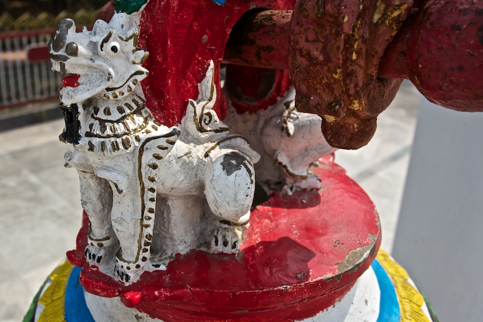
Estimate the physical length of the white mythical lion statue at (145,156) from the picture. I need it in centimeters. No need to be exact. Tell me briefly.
Maybe 31 cm.

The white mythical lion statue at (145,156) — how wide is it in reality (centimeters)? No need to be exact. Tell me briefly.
roughly 18 cm

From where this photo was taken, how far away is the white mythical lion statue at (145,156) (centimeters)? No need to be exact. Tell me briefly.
73 cm, roughly.

